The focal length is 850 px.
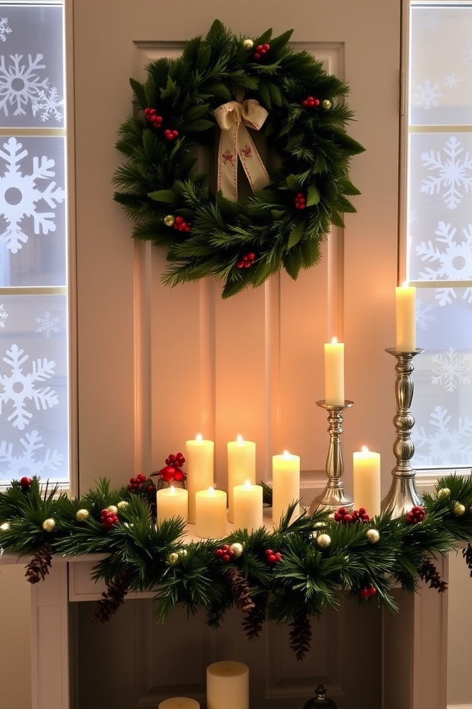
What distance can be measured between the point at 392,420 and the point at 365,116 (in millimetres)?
861

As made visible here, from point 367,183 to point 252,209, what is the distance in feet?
1.26

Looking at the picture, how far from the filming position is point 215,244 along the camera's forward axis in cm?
218

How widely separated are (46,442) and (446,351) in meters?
1.21

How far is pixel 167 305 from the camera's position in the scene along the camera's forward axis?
235 centimetres

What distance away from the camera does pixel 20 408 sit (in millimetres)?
2429

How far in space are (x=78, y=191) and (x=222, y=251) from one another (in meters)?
0.44

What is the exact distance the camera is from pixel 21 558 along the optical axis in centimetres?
197

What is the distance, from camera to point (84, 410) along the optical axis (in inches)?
92.4

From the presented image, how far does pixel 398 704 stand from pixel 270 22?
1892mm

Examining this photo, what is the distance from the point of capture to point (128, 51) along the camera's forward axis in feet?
7.49

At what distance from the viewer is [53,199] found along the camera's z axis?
239 cm

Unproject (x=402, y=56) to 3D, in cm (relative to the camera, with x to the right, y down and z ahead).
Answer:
(47, -84, 237)

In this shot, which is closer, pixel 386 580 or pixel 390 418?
pixel 386 580

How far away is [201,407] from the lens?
7.83 ft

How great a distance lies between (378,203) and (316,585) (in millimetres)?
1090

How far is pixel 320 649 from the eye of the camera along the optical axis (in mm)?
2513

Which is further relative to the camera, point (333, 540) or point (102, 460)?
point (102, 460)

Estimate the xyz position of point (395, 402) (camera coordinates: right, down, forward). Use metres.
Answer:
(0.46, 0.14, 2.46)

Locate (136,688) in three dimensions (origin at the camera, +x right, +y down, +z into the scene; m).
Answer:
(-0.28, 0.95, 2.45)
